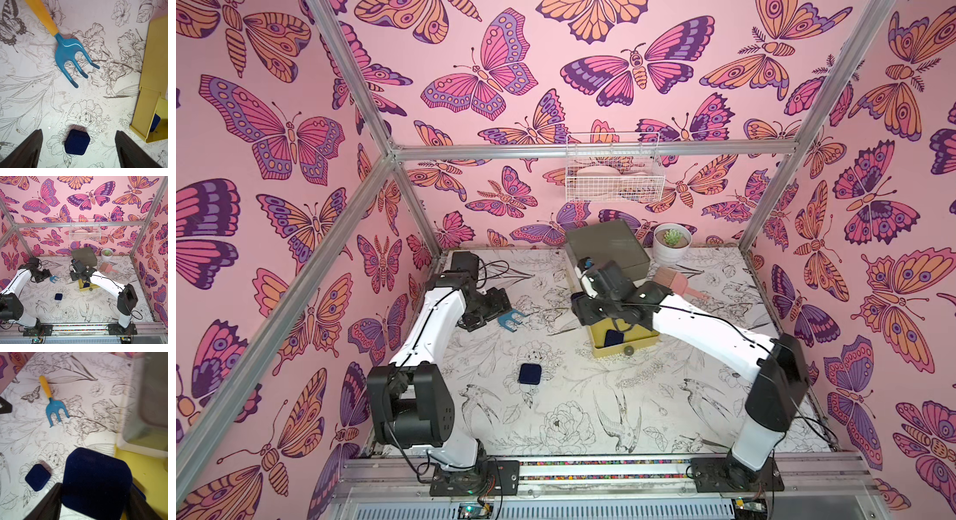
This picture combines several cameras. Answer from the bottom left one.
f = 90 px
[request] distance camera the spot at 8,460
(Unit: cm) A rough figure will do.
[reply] 35
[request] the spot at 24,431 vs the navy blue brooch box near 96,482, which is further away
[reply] spot at 24,431
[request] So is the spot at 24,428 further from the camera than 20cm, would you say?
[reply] Yep
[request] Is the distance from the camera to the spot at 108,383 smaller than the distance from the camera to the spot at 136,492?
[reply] Nope
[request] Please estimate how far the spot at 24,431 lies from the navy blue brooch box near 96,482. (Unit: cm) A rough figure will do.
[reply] 36
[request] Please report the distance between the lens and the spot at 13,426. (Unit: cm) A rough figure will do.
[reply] 38
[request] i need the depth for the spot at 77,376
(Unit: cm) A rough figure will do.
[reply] 38
